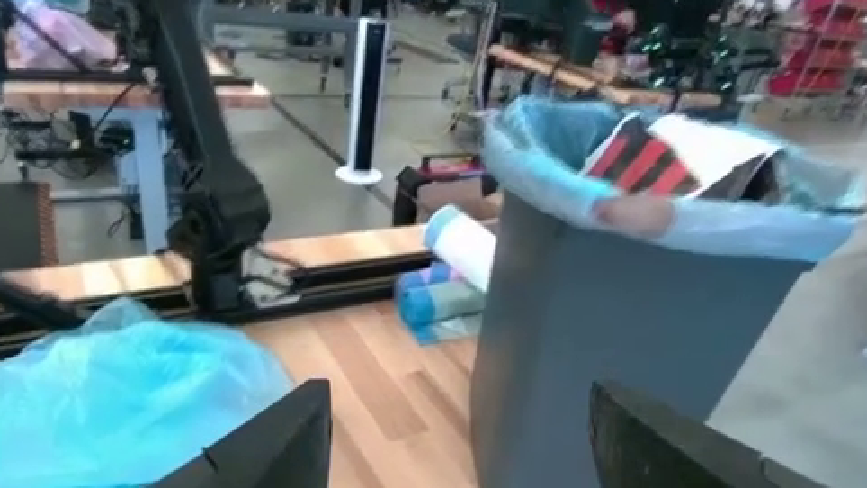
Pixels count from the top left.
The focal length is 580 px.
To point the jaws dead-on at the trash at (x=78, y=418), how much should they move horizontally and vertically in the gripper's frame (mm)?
left 243 mm and down 155 mm
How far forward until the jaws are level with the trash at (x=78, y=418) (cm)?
~24.4 cm
